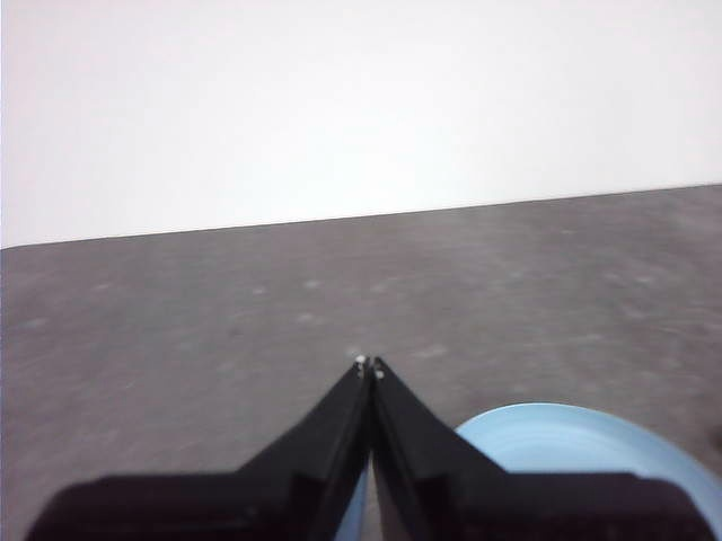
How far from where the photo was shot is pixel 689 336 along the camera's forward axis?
21.28 inches

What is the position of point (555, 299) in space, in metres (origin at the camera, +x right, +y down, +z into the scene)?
(0.217, 0.033, 0.601)

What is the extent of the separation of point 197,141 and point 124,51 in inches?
5.28

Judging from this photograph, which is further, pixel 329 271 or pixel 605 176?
pixel 605 176

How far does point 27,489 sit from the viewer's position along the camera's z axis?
36.7 cm

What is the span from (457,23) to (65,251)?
2.027ft

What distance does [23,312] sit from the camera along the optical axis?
0.56m

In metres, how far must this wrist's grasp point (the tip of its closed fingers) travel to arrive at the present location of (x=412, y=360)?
0.38

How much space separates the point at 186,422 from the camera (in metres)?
0.43

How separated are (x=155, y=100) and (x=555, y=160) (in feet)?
2.01

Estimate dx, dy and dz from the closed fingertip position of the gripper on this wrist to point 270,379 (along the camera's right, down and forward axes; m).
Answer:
(-0.092, 0.073, 0.341)

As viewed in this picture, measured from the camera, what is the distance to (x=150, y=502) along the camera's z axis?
0.176 feet

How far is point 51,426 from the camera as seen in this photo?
1.376ft

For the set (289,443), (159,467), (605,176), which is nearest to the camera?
(289,443)

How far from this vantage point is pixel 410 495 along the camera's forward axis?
0.08 meters

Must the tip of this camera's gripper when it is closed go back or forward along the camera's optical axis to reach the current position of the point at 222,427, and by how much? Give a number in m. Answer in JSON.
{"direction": "forward", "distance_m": 0.289}

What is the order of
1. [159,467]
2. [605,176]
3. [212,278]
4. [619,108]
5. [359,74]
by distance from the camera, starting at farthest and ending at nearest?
[605,176] → [619,108] → [359,74] → [212,278] → [159,467]

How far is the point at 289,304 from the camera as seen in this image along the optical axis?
1.920 feet

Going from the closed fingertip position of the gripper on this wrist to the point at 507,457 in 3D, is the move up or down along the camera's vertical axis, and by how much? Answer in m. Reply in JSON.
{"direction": "down", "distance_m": 0.115}

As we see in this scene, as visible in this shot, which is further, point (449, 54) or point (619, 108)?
point (619, 108)

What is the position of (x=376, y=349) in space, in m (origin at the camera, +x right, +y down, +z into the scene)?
(0.006, 0.079, 0.513)

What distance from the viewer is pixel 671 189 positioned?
0.93m

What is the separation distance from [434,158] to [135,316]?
0.48 m

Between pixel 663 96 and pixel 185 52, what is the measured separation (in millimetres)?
736

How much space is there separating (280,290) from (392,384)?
1.679 feet

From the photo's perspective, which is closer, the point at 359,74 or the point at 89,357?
the point at 89,357

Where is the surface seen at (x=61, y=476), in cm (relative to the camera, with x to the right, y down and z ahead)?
(-22.7, 15.1, 37.8)
